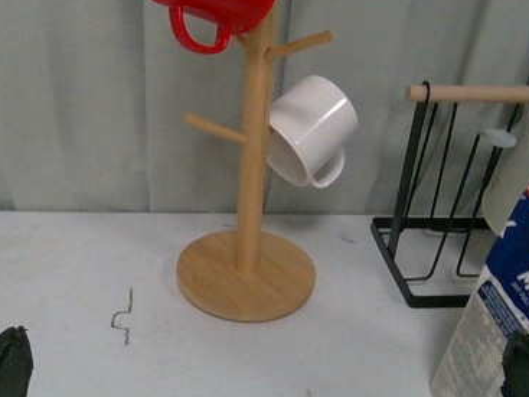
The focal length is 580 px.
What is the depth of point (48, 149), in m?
0.57
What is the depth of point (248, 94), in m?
0.43
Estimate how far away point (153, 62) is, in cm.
50.6
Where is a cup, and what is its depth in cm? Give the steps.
Position in the image: (313, 117)
Edge pixels: (292, 182), (326, 79)
Size in the image = sqrt((326 - 292)**2 + (182 - 79)**2) = 108 px
Physical size ~ 9.0 cm
Distance from the camera = focal length * physical size / size in the image = 580 * 9.0 / 108 = 48.3 cm
